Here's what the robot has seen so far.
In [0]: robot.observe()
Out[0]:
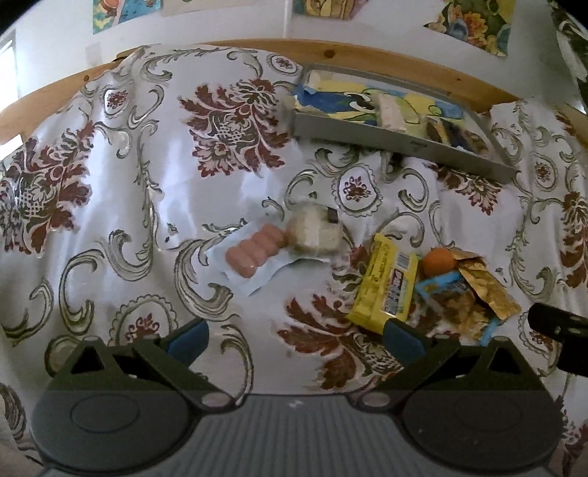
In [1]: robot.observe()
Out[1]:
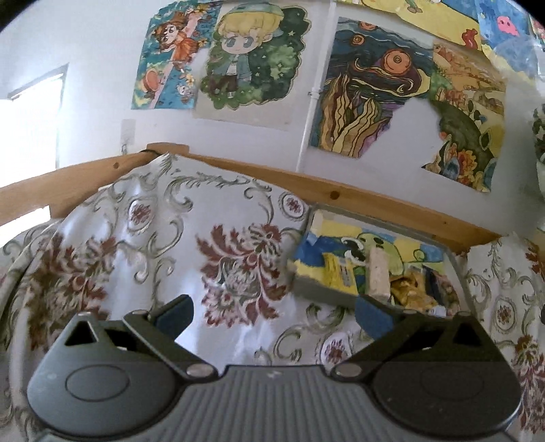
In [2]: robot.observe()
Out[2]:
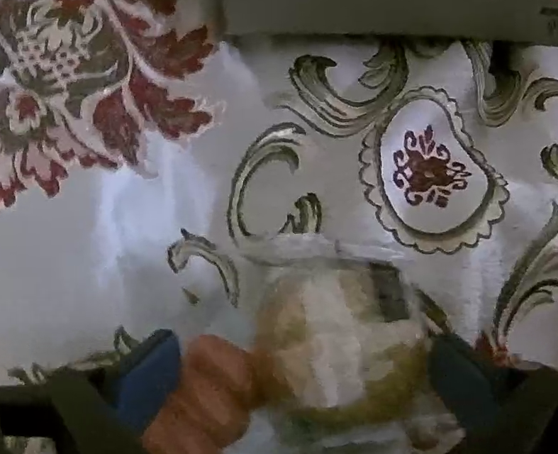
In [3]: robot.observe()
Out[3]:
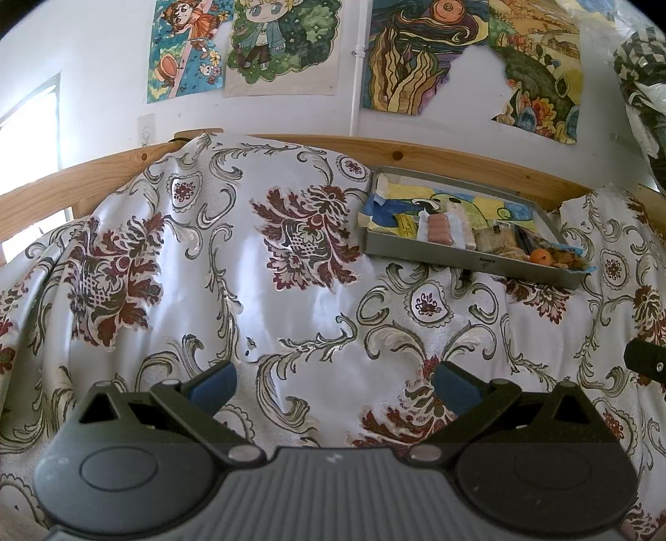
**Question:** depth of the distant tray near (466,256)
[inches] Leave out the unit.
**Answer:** 15.1

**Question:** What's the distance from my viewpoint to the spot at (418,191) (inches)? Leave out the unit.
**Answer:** 22.2

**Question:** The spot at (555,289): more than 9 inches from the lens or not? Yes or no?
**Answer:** Yes

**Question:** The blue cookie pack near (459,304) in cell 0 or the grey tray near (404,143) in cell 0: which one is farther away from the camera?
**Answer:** grey tray

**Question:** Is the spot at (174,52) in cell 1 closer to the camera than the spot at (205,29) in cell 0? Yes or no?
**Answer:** No

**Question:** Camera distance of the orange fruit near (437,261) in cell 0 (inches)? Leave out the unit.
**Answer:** 10.2

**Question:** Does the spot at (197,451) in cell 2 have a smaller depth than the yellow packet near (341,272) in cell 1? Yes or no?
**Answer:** Yes

